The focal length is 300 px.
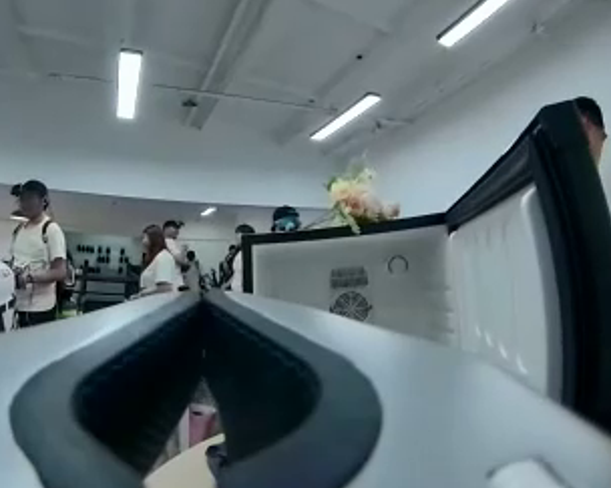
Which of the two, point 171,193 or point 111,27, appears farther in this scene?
point 171,193

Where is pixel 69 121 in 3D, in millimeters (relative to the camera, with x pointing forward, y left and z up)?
(3284, 3413, 1624)

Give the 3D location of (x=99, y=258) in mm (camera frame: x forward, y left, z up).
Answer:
(4910, 3694, -484)

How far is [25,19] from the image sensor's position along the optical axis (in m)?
1.67

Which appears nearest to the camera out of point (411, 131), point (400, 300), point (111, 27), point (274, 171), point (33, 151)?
point (400, 300)

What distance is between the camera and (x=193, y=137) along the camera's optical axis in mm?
4366

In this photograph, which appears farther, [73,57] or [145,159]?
[145,159]

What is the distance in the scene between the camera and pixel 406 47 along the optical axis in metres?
3.19

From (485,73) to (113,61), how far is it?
4.83 m

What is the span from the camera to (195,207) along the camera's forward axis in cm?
529.3

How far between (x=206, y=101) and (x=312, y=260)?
145.79 inches

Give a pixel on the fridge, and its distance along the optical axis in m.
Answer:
(354, 276), 0.798 m

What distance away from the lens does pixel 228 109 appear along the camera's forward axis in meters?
4.08

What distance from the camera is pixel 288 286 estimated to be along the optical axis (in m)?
0.81

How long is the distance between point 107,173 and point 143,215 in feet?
4.54

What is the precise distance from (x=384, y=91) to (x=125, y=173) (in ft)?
13.14

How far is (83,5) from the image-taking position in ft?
5.88

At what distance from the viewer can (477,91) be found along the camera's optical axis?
3.65 m
